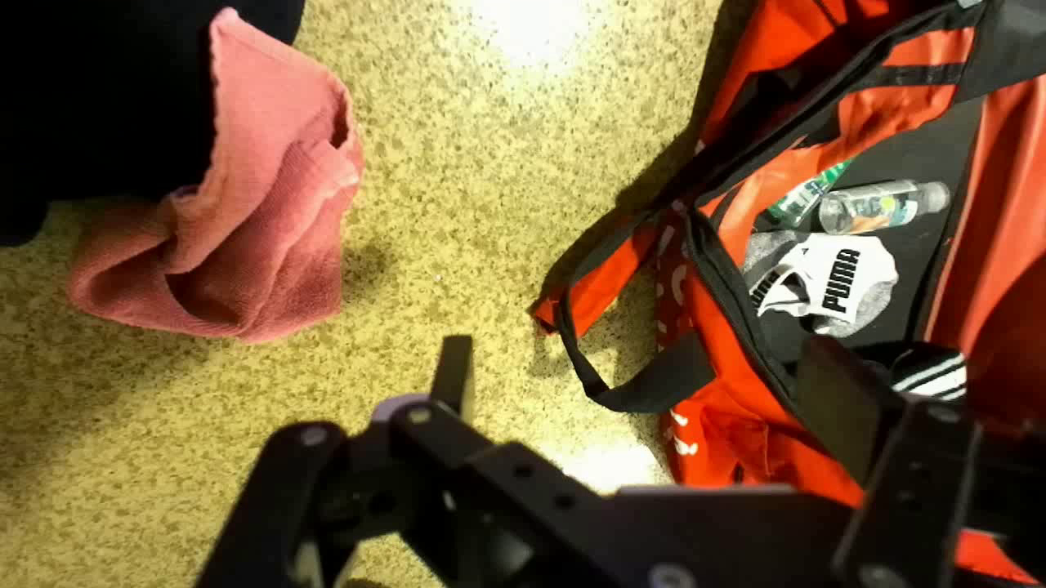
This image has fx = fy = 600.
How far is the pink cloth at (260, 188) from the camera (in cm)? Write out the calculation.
Actual span ~ 16.5 cm
Edge pixels: (175, 330), (330, 74)
Span in pixels = sqrt((330 - 175)**2 + (330 - 74)**2) = 299 px
Depth = focal length * actual span / span in pixels = 600 * 16.5 / 299 = 33.1 cm
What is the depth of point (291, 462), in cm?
9.9
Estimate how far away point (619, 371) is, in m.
0.492
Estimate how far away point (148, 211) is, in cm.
29.7
